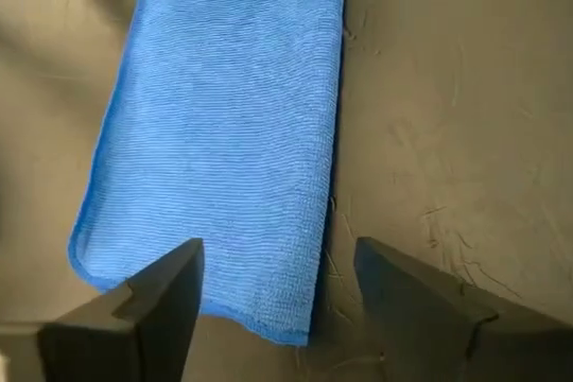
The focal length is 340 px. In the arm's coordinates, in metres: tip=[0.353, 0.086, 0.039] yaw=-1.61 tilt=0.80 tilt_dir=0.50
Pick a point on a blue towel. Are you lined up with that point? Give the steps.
Blue towel: at (209, 171)
Going straight down, the gripper lands at: (309, 261)
Gap right in the image ≈ -0.049 m
Gap up in the image ≈ 0.046 m
Image right, in the arm's axes = (cos(yaw), sin(yaw)) = (cos(-1.61), sin(-1.61)) = (-0.039, -0.999)
Image up, in the arm's axes = (-sin(yaw), cos(yaw)) = (0.999, -0.039)
Move = gap right × image right + gap up × image up = -0.049 × (-0.039, -0.999) + 0.046 × (0.999, -0.039) = (0.048, 0.047) m
New position = tip + move = (0.353, 0.086) + (0.048, 0.047) = (0.401, 0.133) m
Distance to move = √(0.048² + 0.047²) = 0.067 m
Lined up (within 0.02 m)? 0.067 ≥ 0.02, so no
